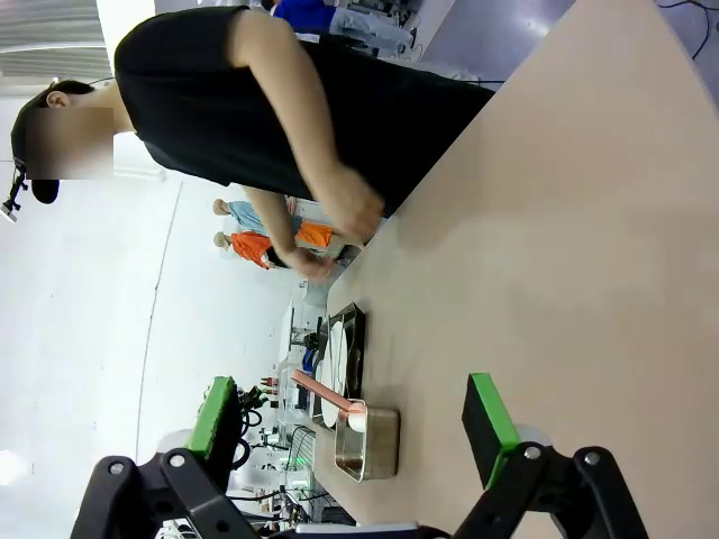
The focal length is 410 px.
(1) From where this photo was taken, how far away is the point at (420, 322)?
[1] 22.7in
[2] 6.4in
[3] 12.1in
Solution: 1
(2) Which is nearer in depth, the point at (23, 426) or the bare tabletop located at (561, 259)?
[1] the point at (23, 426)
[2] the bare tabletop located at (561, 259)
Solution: 2
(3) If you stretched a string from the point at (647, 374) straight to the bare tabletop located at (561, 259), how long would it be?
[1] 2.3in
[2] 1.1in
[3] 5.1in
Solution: 3
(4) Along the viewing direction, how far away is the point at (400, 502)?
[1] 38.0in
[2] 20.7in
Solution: 2
